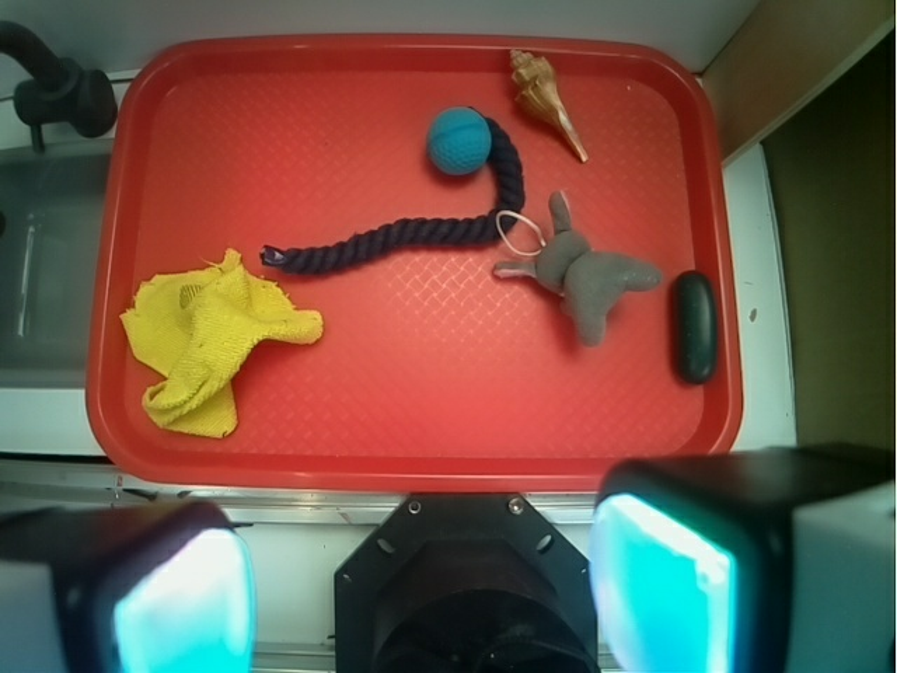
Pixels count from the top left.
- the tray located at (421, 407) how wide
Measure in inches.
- 16.2 inches
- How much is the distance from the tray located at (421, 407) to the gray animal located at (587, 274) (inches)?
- 5.0 inches
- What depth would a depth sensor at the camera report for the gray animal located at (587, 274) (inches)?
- 10.2 inches
